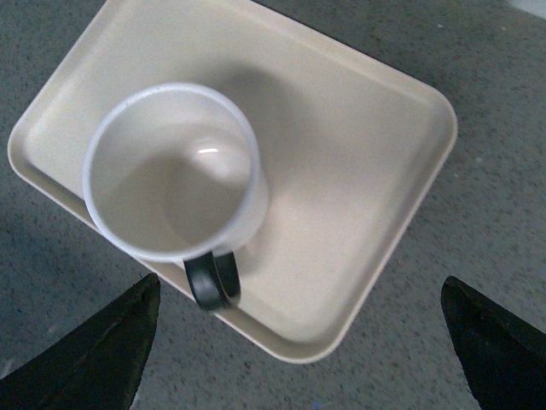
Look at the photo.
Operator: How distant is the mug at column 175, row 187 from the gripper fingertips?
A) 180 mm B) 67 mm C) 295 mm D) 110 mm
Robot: A) 180 mm
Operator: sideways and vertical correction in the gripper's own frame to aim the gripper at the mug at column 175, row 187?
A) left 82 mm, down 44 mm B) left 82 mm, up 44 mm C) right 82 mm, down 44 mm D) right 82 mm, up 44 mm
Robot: A) left 82 mm, down 44 mm
